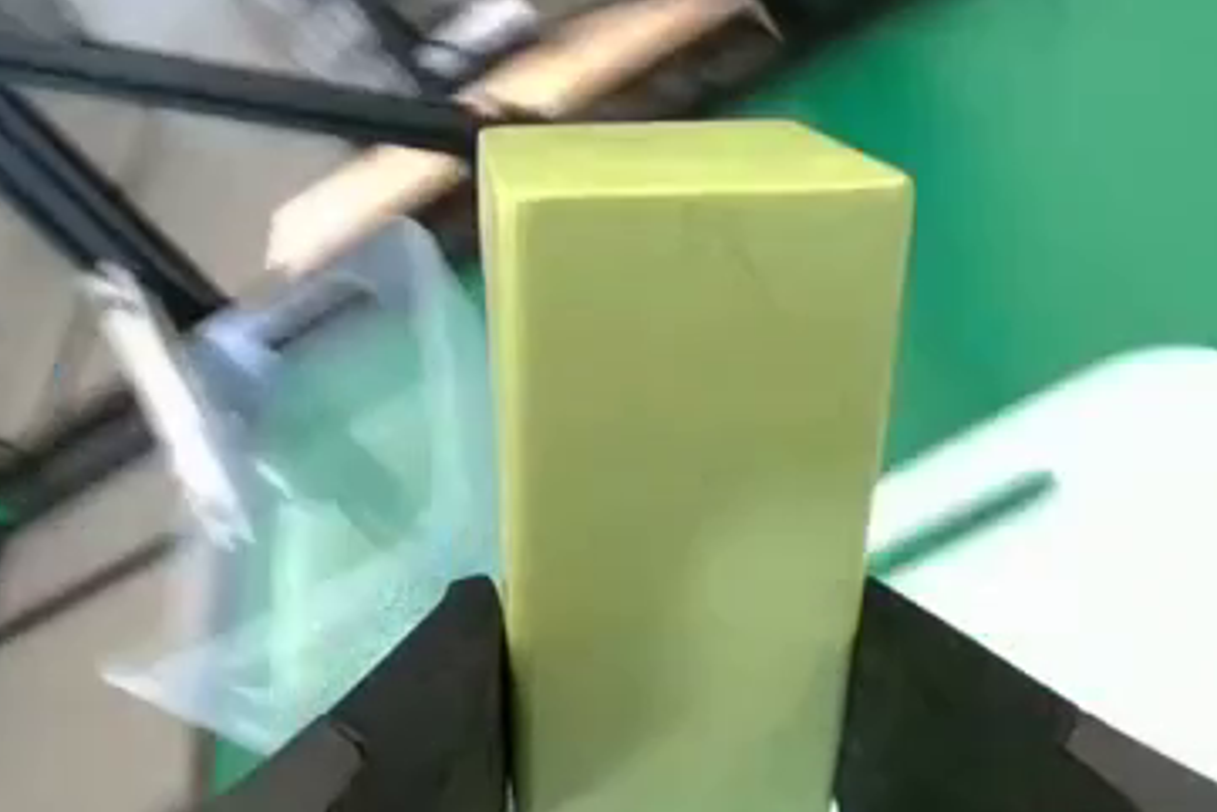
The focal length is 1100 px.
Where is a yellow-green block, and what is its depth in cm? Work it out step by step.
Location: (692, 466)
Edge pixels: (500, 493), (875, 484)
Span in the image = √((875 − 500)² + (493 − 484)²) = 375 px
Real span ≈ 3.0 cm
Depth = focal length × real span / span in the image = 1100 × 3.0 / 375 = 8.8 cm
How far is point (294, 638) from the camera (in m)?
0.34
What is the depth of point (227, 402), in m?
0.51
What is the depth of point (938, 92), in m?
0.45
